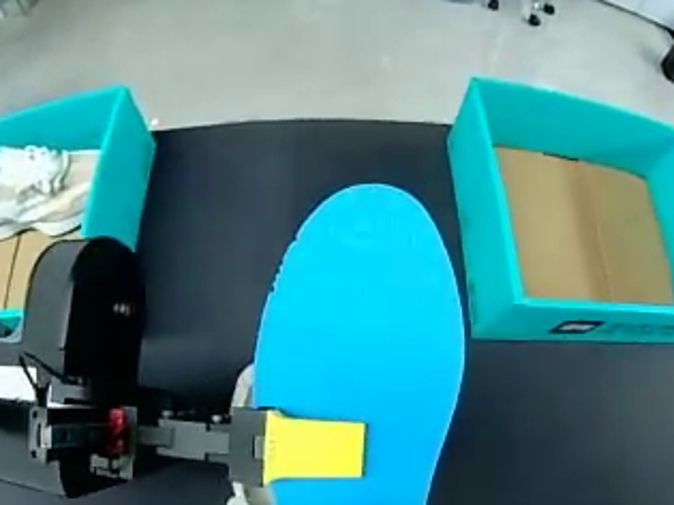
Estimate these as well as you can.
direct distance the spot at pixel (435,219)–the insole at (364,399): 443 millimetres
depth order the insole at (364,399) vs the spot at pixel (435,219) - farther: the spot at pixel (435,219)
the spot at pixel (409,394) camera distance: 171 millimetres
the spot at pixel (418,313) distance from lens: 185 millimetres
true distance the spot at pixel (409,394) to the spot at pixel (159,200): 516 millimetres
